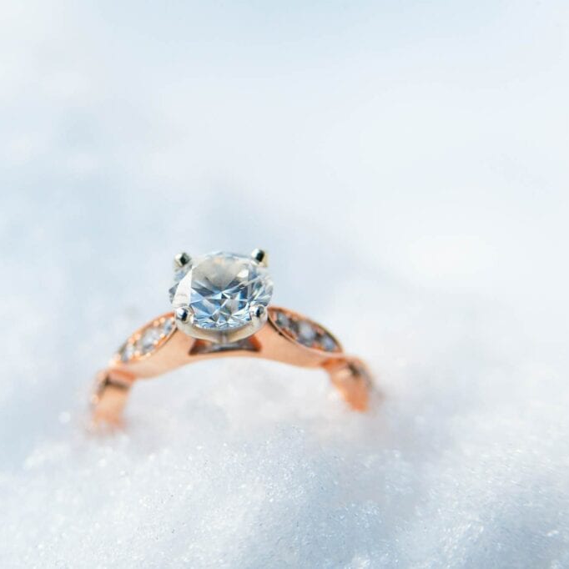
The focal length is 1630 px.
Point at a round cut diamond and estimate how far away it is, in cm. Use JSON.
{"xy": [221, 289], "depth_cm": 10.7}
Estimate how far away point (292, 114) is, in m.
0.13
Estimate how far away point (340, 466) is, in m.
0.11
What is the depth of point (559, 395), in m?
0.11
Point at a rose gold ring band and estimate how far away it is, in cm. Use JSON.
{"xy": [263, 344], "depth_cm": 11.2}
